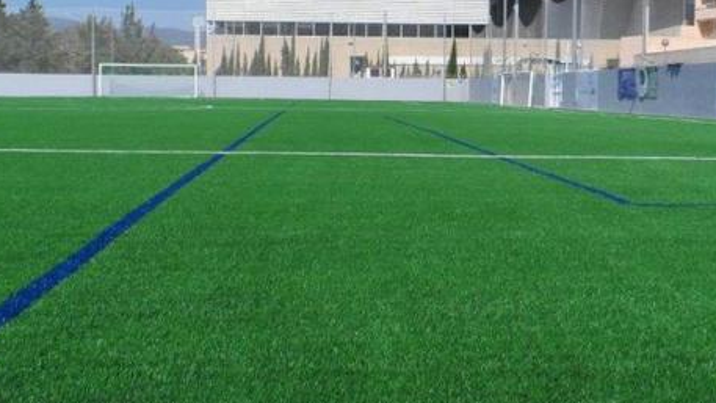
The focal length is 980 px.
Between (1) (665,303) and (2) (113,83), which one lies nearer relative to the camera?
(1) (665,303)

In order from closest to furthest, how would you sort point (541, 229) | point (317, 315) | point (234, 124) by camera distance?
point (317, 315) → point (541, 229) → point (234, 124)

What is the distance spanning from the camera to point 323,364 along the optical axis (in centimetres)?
244

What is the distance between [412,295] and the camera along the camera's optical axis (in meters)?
3.17

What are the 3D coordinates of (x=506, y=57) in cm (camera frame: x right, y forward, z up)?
(737, 4795, 714)

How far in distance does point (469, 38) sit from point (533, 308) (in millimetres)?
61200

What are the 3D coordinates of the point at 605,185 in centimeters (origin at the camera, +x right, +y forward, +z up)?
(167, 651, 10)

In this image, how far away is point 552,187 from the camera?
647 centimetres

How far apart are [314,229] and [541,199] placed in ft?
5.71

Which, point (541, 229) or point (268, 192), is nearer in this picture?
point (541, 229)

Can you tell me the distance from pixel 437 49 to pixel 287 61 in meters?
13.1

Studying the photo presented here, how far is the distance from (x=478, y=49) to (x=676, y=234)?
5818 cm

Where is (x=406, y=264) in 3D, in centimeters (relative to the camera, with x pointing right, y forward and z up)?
(19, 370, -23)

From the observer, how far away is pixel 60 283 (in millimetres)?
3375

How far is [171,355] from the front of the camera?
2.52 metres

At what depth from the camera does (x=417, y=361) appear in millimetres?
2446

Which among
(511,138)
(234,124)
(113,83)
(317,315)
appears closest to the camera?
(317,315)

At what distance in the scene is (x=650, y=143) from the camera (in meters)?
11.6

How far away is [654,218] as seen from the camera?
4884 mm

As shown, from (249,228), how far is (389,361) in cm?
227

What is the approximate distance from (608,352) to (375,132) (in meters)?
12.4

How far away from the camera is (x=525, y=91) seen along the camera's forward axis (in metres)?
39.3
